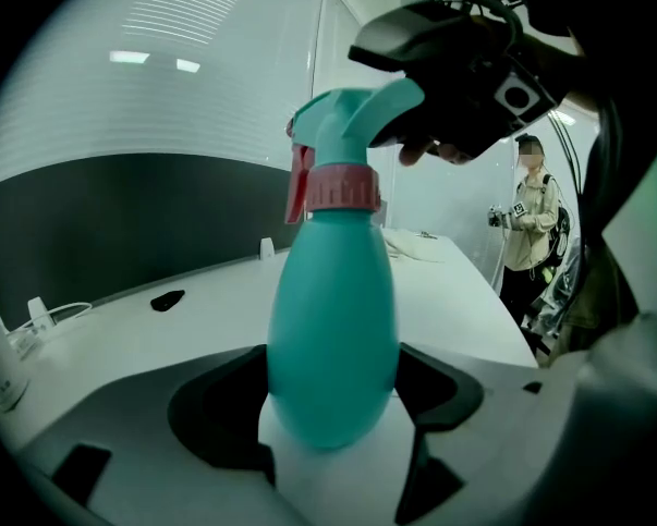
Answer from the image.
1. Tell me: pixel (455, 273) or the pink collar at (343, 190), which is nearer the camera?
pink collar at (343, 190)
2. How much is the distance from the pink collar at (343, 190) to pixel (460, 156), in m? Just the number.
0.114
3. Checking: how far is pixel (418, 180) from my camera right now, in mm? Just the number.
1301
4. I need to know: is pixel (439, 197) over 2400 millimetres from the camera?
Nope.
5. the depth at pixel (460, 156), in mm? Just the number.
89
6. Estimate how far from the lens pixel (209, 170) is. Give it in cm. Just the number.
26.9
